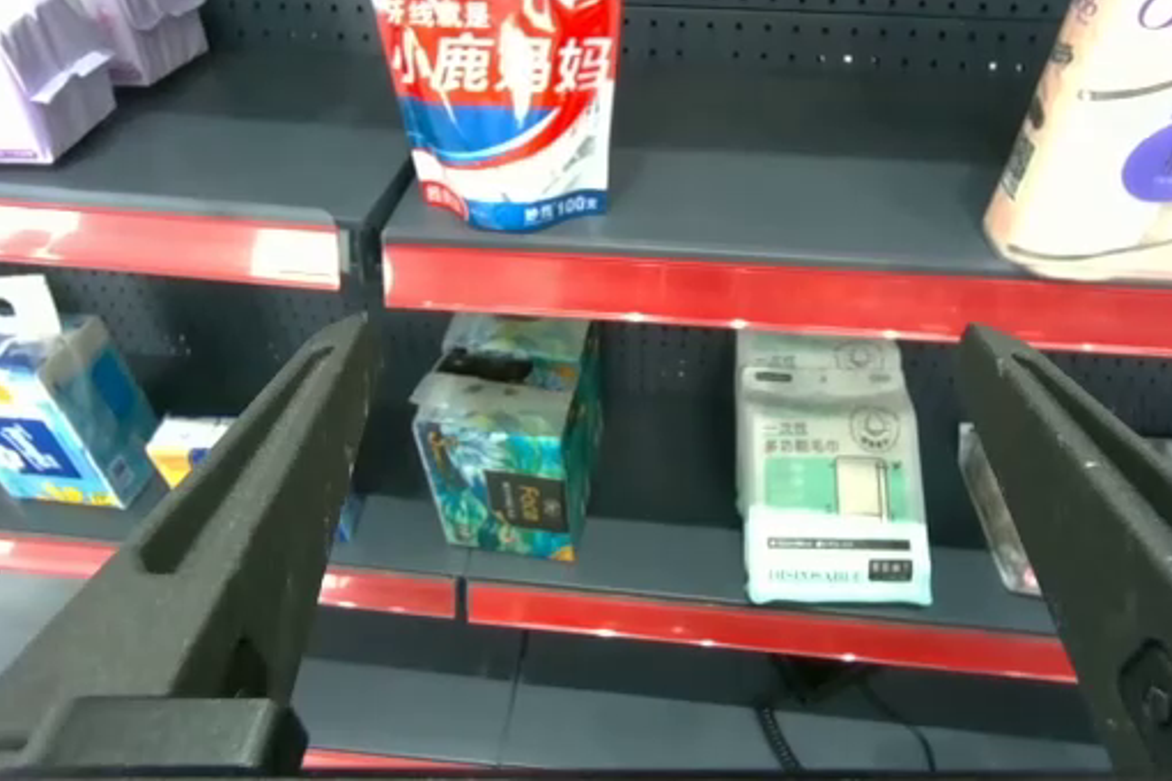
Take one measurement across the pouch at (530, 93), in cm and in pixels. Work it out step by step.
Actual size ≈ 14.1 cm
Edge pixels: (396, 93), (612, 93)
Size in pixels = 612 − 396 = 216 px
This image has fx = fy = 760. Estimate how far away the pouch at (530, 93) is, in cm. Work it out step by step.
Distance from the camera = focal length × actual size ÷ size in pixels = 760 × 14.1 ÷ 216 = 49.6 cm
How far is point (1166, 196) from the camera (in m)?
0.40
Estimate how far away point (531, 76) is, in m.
0.46
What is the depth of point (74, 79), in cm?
57.2
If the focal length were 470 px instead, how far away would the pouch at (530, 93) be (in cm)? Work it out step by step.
Distance from the camera = focal length × actual size ÷ size in pixels = 470 × 14.1 ÷ 216 = 30.7 cm
